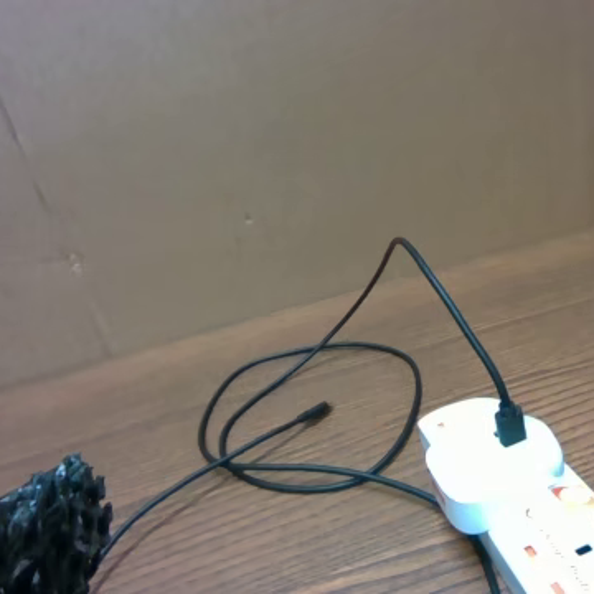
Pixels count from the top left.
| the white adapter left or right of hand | right |
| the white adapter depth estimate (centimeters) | 26.9 |
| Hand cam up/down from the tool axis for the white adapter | down |
